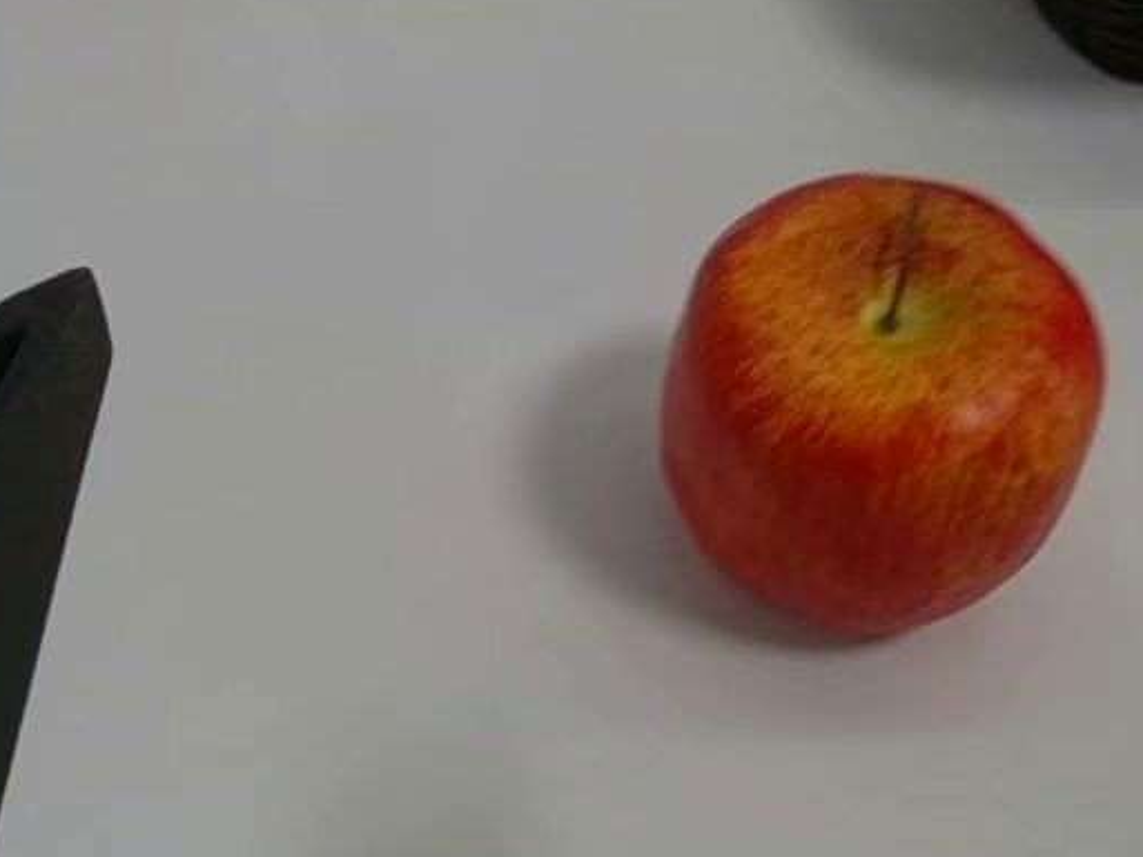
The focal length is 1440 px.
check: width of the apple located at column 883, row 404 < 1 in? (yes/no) No
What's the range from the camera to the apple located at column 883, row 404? 23.1 cm
